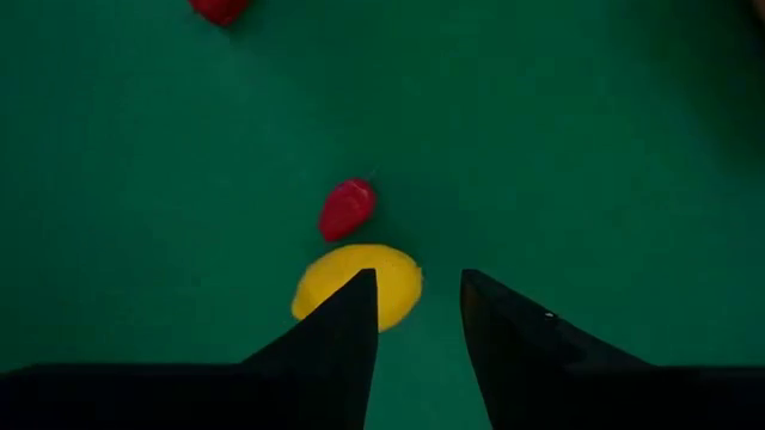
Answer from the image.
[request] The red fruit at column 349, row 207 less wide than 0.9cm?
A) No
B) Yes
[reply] A) No
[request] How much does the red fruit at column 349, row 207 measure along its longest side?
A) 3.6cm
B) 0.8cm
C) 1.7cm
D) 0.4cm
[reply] A) 3.6cm
